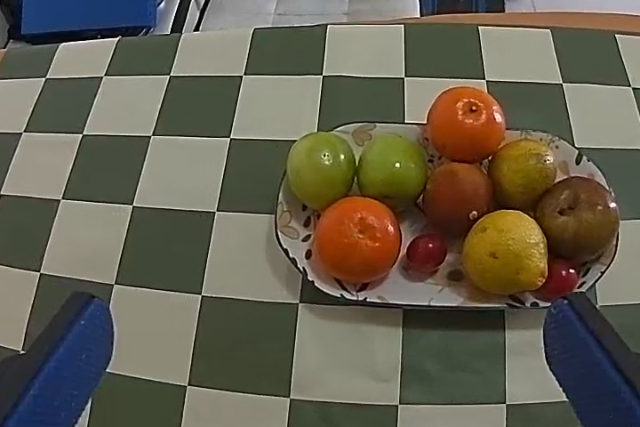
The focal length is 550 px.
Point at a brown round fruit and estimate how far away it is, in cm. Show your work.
Position in the image: (456, 199)
Endpoints: (429, 219), (484, 170)
Size in pixels = √((484 − 429)² + (219 − 170)²) = 74 px
Real size ≈ 5.4 cm
Distance from the camera = focal length × real size ÷ size in pixels = 550 × 5.4 ÷ 74 = 40.1 cm
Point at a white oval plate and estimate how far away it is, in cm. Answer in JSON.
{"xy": [446, 287], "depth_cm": 39.0}
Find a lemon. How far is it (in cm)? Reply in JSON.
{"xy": [506, 247], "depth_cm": 34.8}
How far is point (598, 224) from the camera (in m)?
0.353
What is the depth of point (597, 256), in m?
0.381
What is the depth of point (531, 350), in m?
0.369
